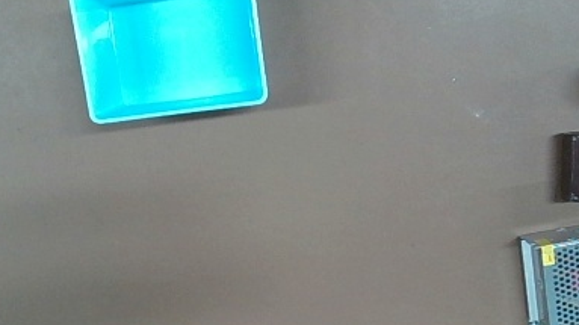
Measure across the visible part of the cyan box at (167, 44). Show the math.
Physical size ~ 15.3 cm
Edge pixels: (79, 56), (259, 32)
Apparent size = sqrt((259 - 79)**2 + (56 - 32)**2) = 182 px
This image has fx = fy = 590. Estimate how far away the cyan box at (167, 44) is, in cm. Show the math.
Depth = focal length * physical size / apparent size = 590 * 15.3 / 182 = 49.6 cm
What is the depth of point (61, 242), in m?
0.557
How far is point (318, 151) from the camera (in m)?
0.540
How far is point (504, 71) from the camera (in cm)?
52.6
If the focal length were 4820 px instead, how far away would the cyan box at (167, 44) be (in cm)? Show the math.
Depth = focal length * physical size / apparent size = 4820 * 15.3 / 182 = 405.2 cm
